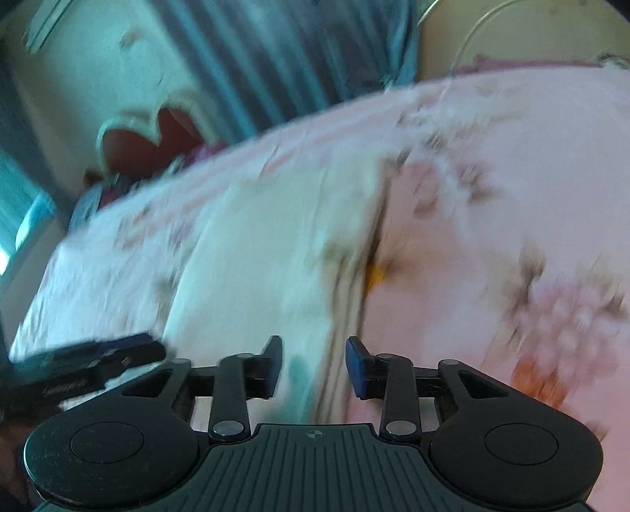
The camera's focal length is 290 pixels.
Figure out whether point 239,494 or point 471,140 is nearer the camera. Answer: point 239,494
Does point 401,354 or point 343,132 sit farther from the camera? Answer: point 343,132
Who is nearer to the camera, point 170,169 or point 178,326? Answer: point 178,326
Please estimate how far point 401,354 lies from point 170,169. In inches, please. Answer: roughly 74.6 in
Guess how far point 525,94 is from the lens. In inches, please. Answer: roughly 12.0 in
